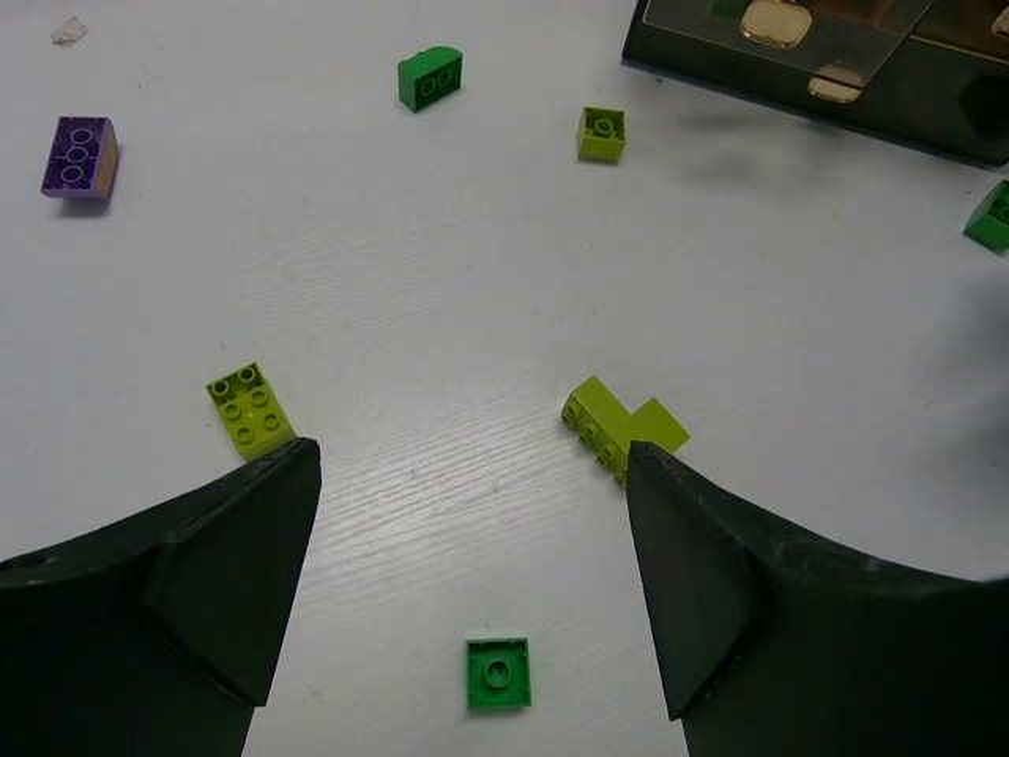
Prompt: Which direction, left or right from the camera's perspective, does the green brick seen at (498, 685) travel if someone pushes it directly away from the green lego seen at (249, 410)?
A. right
B. left
Response: A

Prompt: If the arm picks up objects in order from the right of the image to the left, which does it grab first, the green brick seen at (498, 685) or the green lego seen at (249, 410)?
A. the green brick
B. the green lego
Response: A

Prompt: Suppose you tipped the photo onto its side so its top edge faced right. Which of the green brick seen at (498, 685) or the green lego seen at (249, 410) would sit nearer the left edge?
A. the green brick
B. the green lego
Response: A

